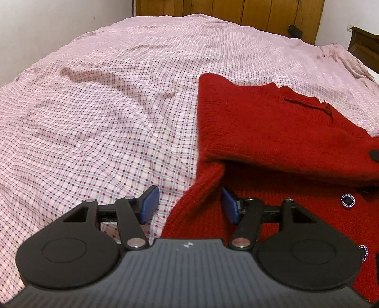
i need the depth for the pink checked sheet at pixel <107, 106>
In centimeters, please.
~23.4 cm.

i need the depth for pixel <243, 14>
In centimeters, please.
~195.2 cm.

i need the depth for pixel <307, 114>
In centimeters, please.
~25.8 cm.

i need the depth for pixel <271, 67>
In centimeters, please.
~40.1 cm.

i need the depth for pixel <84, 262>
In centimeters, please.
~4.3 cm.

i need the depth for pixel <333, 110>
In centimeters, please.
~28.1 cm.

